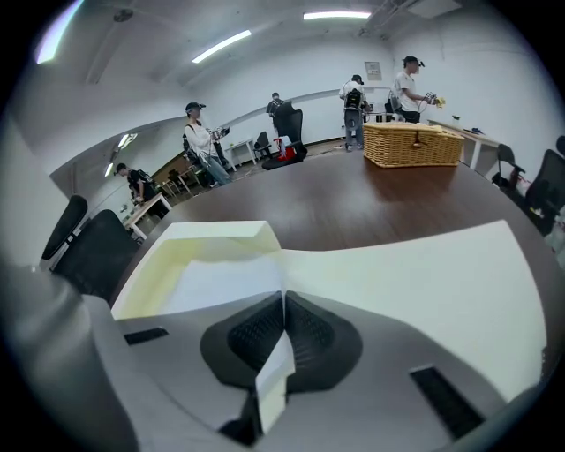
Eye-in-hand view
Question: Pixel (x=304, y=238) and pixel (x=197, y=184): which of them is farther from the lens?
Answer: I'd go with pixel (x=197, y=184).

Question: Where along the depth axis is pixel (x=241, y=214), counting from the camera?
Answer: Around 0.299m.

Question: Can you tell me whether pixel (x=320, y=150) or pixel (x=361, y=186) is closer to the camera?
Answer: Pixel (x=361, y=186) is closest.

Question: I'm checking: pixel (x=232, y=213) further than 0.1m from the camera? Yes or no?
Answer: yes

